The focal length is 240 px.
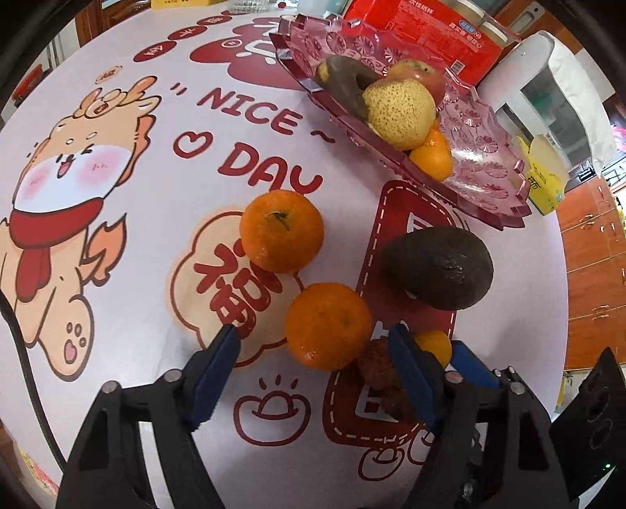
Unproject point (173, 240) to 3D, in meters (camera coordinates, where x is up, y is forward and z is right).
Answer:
(0.015, 0.128, -0.083)

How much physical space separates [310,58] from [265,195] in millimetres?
149

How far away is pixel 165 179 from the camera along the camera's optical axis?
134 millimetres

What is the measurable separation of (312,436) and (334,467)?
0.03 m

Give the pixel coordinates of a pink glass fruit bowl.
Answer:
(481, 157)

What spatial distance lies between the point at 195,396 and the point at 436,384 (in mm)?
85

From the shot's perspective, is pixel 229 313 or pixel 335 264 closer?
pixel 229 313

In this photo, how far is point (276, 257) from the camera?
115 mm

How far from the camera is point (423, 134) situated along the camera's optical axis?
0.15 metres

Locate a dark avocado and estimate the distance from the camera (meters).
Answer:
[438, 266], 0.125 meters

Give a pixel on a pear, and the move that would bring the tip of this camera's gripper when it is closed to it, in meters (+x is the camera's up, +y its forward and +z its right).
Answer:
(399, 114), offset (0.140, 0.005, 0.061)

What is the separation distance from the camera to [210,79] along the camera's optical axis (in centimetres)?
16.6

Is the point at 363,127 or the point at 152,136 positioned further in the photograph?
the point at 152,136

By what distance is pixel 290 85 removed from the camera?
0.19m

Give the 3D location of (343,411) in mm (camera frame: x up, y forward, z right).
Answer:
(-91, 130, 20)

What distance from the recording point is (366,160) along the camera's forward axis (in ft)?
0.60

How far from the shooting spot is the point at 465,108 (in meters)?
0.21

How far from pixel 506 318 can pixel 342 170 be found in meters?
0.23

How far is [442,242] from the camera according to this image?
12.7 cm
